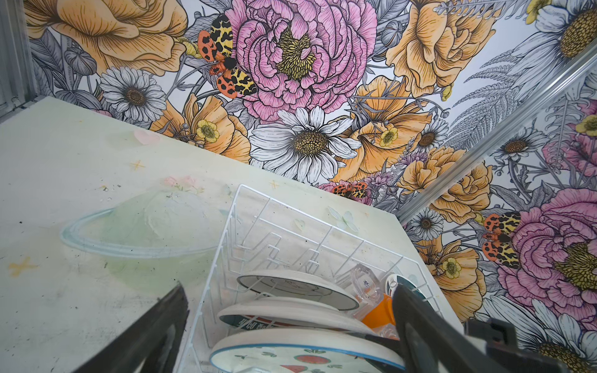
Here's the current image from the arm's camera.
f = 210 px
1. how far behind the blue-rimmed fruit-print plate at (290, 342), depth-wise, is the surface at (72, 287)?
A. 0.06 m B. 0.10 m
B
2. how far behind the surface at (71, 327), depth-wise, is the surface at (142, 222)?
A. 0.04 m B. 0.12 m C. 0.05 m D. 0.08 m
B
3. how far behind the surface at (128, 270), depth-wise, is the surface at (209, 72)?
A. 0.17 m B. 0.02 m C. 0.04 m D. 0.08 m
A
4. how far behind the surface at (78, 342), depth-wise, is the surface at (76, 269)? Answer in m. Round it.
0.04 m
